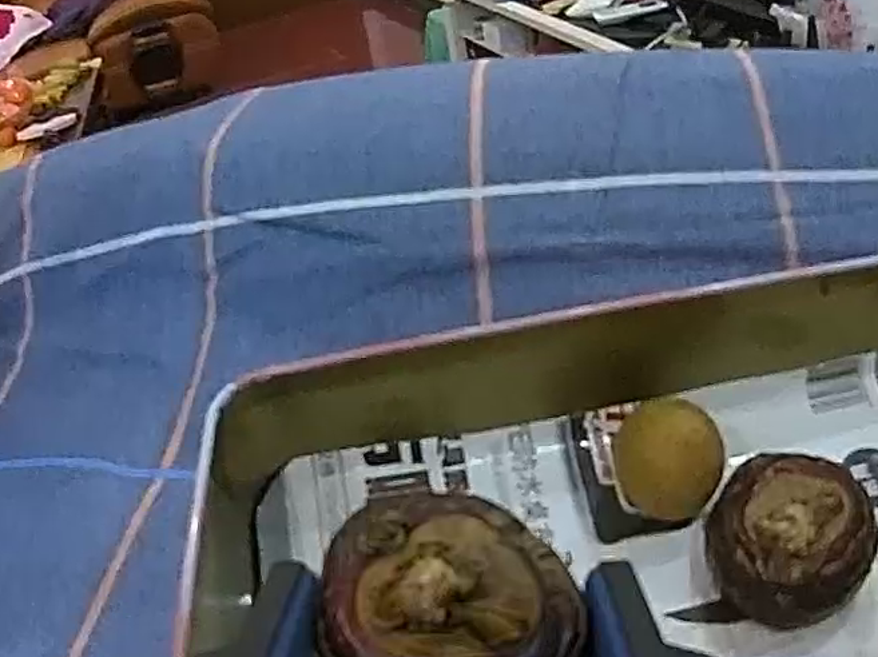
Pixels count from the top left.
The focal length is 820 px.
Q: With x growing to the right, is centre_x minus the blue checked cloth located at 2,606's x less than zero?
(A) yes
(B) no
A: (B)
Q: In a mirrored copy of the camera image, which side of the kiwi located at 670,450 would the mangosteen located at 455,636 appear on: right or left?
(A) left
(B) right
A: (B)
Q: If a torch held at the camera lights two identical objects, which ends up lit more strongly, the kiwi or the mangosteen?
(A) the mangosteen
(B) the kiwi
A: (A)
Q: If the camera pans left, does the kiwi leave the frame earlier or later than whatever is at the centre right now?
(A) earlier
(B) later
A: (A)
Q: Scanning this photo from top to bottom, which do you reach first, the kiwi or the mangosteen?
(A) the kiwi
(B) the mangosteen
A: (A)
